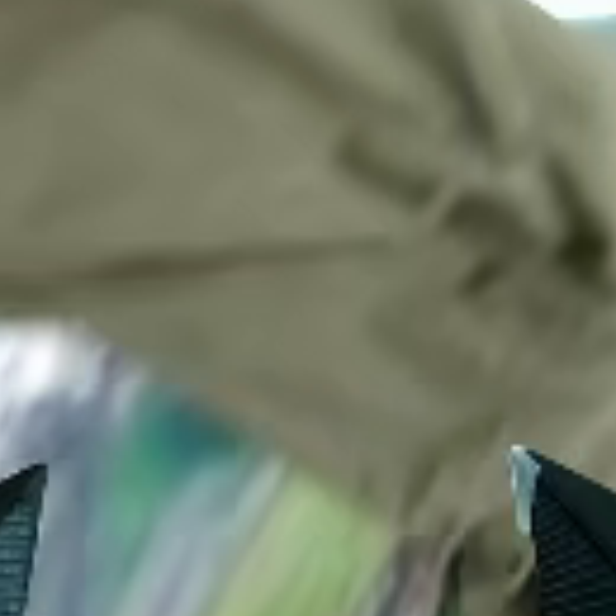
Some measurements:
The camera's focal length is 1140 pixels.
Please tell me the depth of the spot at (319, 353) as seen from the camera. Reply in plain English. The spot at (319, 353) has a depth from the camera of 15.8 inches.
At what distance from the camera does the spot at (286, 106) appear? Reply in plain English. In camera coordinates, the spot at (286, 106) has a depth of 14.5 inches.
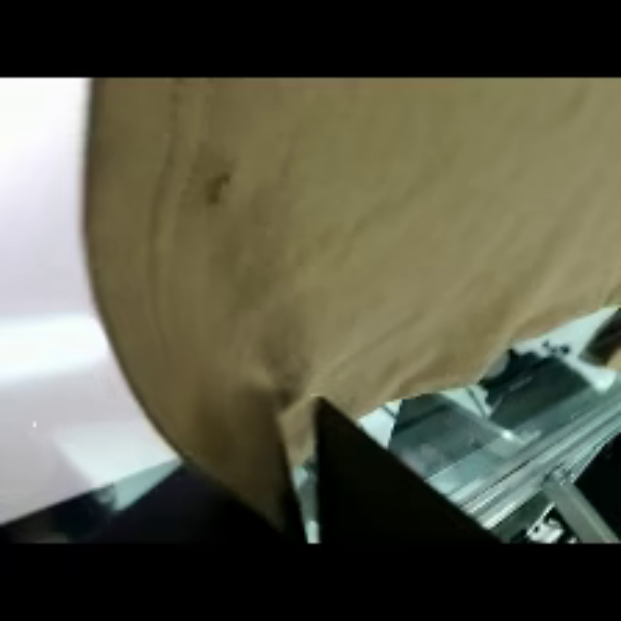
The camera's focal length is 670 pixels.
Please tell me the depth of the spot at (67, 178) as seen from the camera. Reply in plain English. The spot at (67, 178) has a depth from the camera of 4.1 inches.
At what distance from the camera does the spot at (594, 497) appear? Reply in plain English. In camera coordinates, the spot at (594, 497) has a depth of 26.0 inches.
